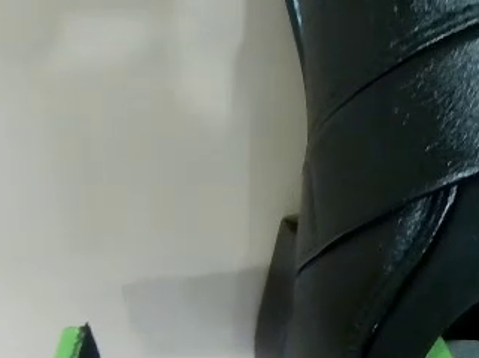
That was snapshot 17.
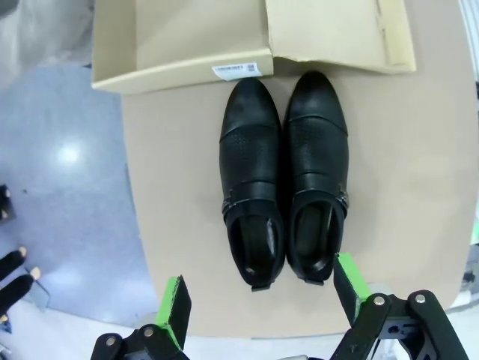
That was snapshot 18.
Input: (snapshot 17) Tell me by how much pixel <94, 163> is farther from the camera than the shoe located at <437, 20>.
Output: I'd say 60 millimetres.
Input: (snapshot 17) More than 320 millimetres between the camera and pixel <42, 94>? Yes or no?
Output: no
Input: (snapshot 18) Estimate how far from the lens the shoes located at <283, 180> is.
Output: Roughly 333 millimetres.
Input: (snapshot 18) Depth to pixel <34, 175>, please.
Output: 1398 millimetres or so.
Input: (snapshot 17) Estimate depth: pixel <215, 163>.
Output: Maybe 159 millimetres.
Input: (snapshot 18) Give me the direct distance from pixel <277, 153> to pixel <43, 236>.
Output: My estimate is 1888 millimetres.
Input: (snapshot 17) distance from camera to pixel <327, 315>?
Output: 101 millimetres, roughly.
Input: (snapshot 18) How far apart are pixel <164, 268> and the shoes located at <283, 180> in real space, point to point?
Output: Around 266 millimetres, point to point.
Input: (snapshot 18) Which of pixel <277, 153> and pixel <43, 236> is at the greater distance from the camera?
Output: Pixel <43, 236>, I'd say.
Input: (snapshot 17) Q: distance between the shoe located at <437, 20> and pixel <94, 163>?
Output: It comes to 100 millimetres.
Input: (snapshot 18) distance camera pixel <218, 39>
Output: The camera is 352 millimetres from pixel <218, 39>.
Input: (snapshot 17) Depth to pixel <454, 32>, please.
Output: The camera is 88 millimetres from pixel <454, 32>.
